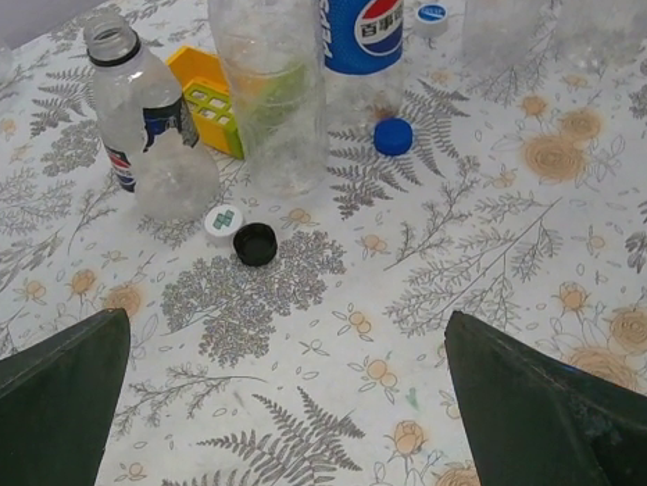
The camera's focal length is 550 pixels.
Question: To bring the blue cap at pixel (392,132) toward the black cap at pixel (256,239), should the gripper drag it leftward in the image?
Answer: yes

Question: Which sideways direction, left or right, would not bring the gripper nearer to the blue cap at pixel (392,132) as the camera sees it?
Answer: left

